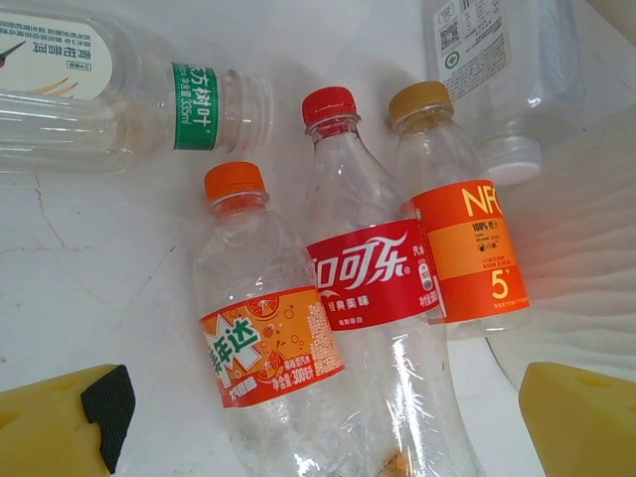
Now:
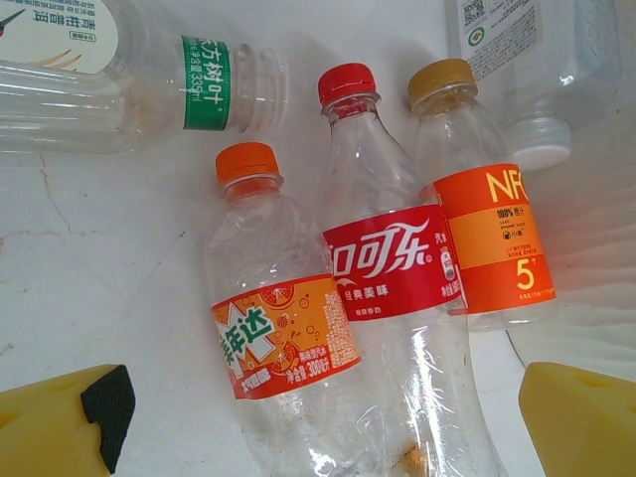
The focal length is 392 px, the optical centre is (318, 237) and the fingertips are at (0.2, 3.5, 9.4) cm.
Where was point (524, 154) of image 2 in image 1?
[498, 170]
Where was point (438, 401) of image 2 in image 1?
[418, 407]
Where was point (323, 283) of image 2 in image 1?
[307, 295]
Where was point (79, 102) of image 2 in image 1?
[74, 127]
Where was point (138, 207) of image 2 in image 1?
[129, 223]
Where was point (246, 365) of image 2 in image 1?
[234, 374]
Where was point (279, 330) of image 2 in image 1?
[265, 340]
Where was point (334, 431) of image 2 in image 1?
[318, 436]
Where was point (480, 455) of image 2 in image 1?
[459, 458]
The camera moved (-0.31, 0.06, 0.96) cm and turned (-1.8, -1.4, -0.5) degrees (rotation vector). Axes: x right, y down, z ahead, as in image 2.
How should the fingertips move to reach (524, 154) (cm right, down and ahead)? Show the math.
In image 1: (498, 170)
Lens distortion: small
Without the rotation = (498, 170) rotated by (1.8, 1.4, 0.5) degrees = (511, 158)
Shift in x = 511 − 524 = -13 px
Pixels from centre = 511 − 318 = 193 px
Depth = (focal length × move right − pixels from centre × move ahead) ÷ shift = (392 × (-0.31) − 193 × 0.96) ÷ (-13) = (-121.52 − 185.28) ÷ (-13) = -306.8 ÷ (-13) = 23.6 cm
Right of the camera = (x − centre x) × depth ÷ focal length = (524 − 318) × 23.6 ÷ 392 = 12.4 cm
Down from the camera = (y − centre y) × depth ÷ focal length = (154 − 237) × 23.6 ÷ 392 = -5.0 cm
Offset = (right, down, depth) − fingertips = (12.4, -5.0, 23.6) − (0.2, 3.5, 9.4) = (12.2, -8.5, 14.2) cm
Between the fingers? no
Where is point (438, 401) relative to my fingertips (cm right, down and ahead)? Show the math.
In image 1: (418, 407)
Lens distortion: small
Without the rotation = (418, 407) rotated by (1.8, 1.4, 0.5) degrees = (425, 394)
Shift in x = 425 − 438 = -13 px
Pixels from centre = 425 − 318 = 107 px
Depth = (focal length × move right − pixels from centre × move ahead) ÷ shift = (392 × (-0.31) − 107 × 0.96) ÷ (-13) = (-121.52 − 102.72) ÷ (-13) = -224.24 ÷ (-13) = 17.2 cm
Right of the camera = (x − centre x) × depth ÷ focal length = (438 − 318) × 17.2 ÷ 392 = 5.3 cm
Down from the camera = (y − centre y) × depth ÷ focal length = (401 − 237) × 17.2 ÷ 392 = 7.2 cm
Offset = (right, down, depth) − fingertips = (5.3, 7.2, 17.2) − (0.2, 3.5, 9.4) = (5.1, 3.7, 7.8) cm
Between the fingers? no
